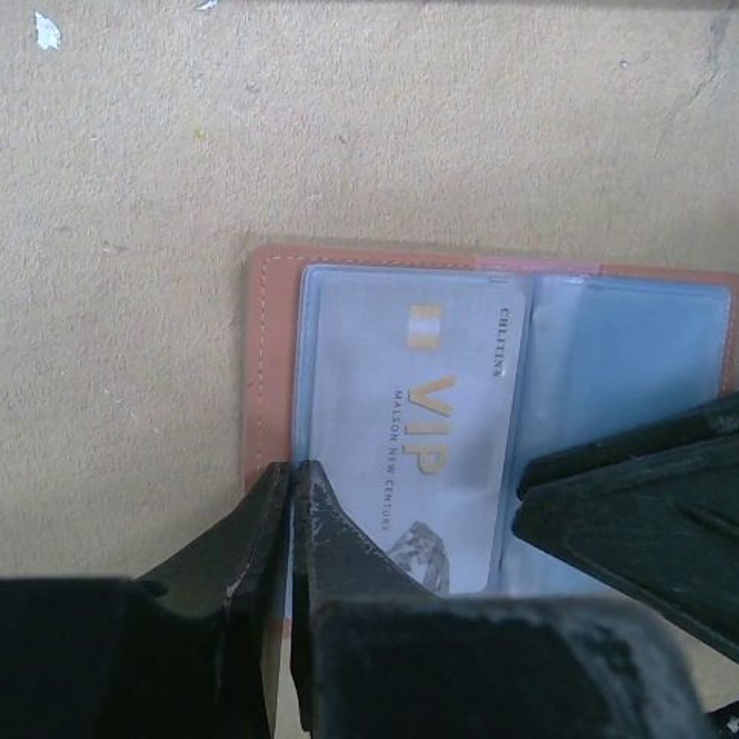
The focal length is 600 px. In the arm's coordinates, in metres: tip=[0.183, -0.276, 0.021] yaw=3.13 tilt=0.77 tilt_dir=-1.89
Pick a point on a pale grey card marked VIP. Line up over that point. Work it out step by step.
Pale grey card marked VIP: pixel (419, 347)
Spot straight below the gripper: (284, 466)
Offset right in the image ≈ 0.033 m
Offset up in the image ≈ 0.031 m
Image right, in the arm's axes = (cos(yaw), sin(yaw)) = (cos(3.13), sin(3.13)) = (-1.000, 0.012)
Image up, in the arm's axes = (-sin(yaw), cos(yaw)) = (-0.012, -1.000)
Move = offset right * image right + offset up * image up = 0.033 * (-1.000, 0.012) + 0.031 * (-0.012, -1.000) = (-0.033, -0.031) m
New position = tip + move = (0.183, -0.276) + (-0.033, -0.031) = (0.150, -0.307) m
Distance to move = sqrt((-0.033)^2 + (-0.031)^2) = 0.045 m
Lined up already (within 0.02 m)? 0.045 >= 0.02, so no
